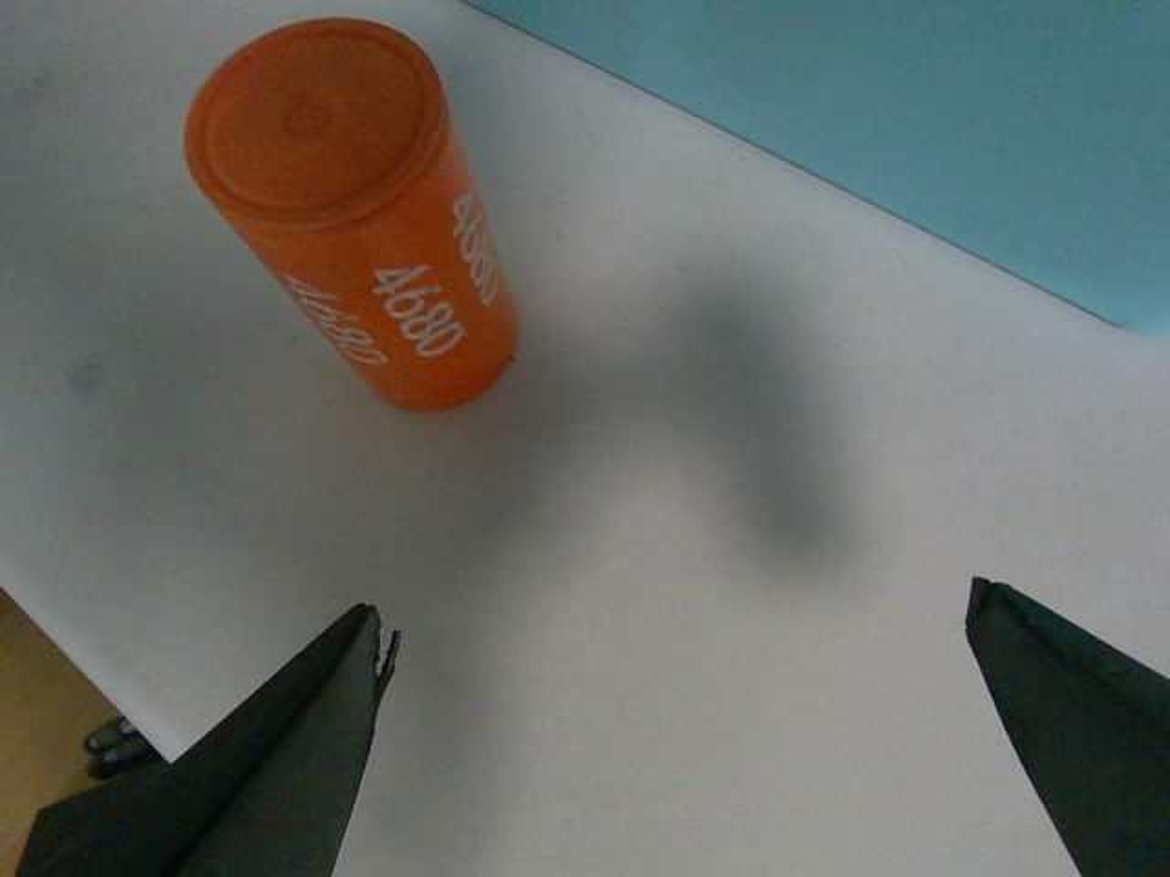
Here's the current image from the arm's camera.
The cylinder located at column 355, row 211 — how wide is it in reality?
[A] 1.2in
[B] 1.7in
B
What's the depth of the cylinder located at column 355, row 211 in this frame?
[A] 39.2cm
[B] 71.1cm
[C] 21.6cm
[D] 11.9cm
D
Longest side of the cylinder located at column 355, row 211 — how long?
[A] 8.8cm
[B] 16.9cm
A
